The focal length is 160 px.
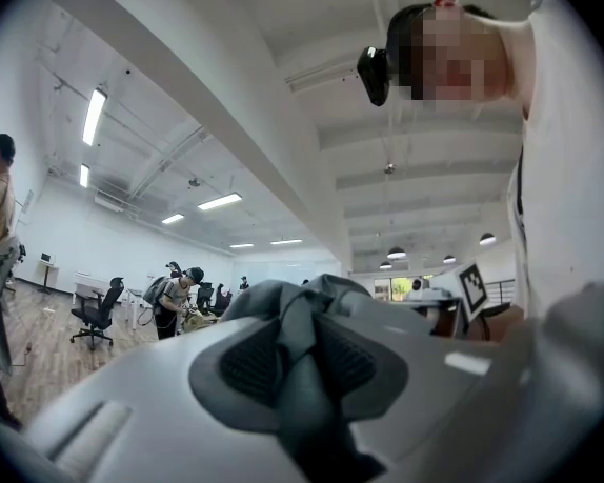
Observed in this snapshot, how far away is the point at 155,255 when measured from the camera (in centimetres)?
417.5

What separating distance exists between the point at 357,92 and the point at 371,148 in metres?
1.290

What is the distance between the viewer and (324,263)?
6.313 m

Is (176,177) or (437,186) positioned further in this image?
(437,186)

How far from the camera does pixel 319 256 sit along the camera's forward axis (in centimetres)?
642.1

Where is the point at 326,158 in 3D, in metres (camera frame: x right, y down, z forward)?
(0.523, -1.701, 3.003)

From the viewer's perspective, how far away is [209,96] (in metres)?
0.591

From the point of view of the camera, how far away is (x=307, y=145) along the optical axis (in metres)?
2.009

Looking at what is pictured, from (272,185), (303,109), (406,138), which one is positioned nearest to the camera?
(272,185)

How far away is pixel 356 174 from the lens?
11.464ft

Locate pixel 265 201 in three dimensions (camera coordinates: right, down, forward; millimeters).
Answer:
(-1033, -1146, 4362)

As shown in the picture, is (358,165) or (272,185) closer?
(272,185)

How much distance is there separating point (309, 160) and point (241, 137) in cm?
133.2

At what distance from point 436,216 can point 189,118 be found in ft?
23.806

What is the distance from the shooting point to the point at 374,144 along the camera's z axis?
260.3cm

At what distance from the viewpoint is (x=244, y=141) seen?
938 millimetres

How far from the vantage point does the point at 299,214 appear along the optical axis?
2.040 m

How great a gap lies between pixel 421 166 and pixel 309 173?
2.974m

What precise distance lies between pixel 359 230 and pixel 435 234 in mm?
3340

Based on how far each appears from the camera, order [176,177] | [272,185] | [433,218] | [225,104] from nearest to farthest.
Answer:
[225,104], [272,185], [176,177], [433,218]

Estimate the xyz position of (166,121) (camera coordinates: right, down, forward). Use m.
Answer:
(-2.143, -1.915, 1.630)

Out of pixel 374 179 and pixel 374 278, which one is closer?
pixel 374 179

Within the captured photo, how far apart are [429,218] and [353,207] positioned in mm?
3042
